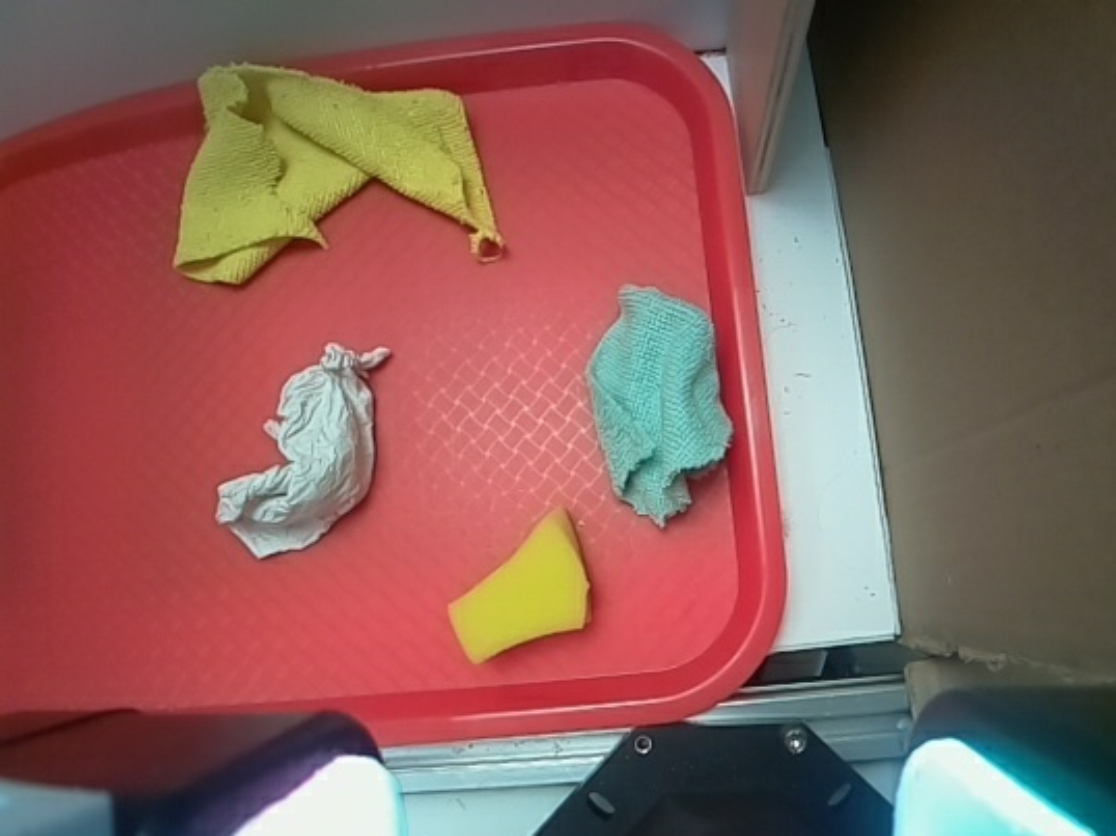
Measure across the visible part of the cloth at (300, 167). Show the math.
Physical size: about 12.2 cm
Opposite edges: (187, 179), (476, 150)
Size in the image = sqrt((476 - 187)^2 + (179 - 150)^2) = 290 px
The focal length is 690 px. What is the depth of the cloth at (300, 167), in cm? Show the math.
Distance = focal length * physical size / size in the image = 690 * 12.2 / 290 = 29.0 cm
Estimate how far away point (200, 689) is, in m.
0.28
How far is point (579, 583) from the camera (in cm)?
26.1
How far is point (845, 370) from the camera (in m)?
0.30
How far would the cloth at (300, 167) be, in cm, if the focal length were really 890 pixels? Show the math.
Distance = focal length * physical size / size in the image = 890 * 12.2 / 290 = 37.4 cm
